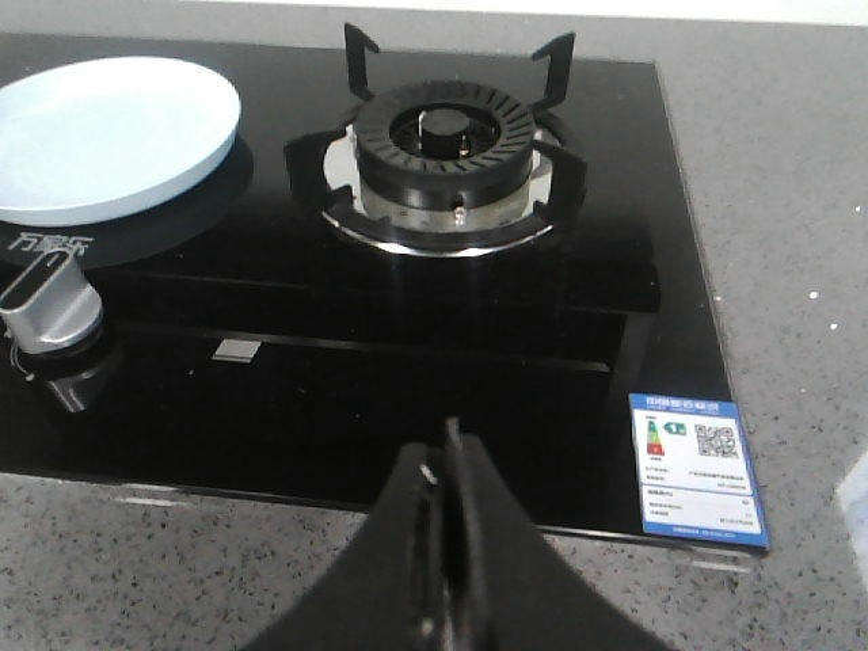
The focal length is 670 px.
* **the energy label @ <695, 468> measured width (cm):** 4.7
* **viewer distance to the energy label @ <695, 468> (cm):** 27.0
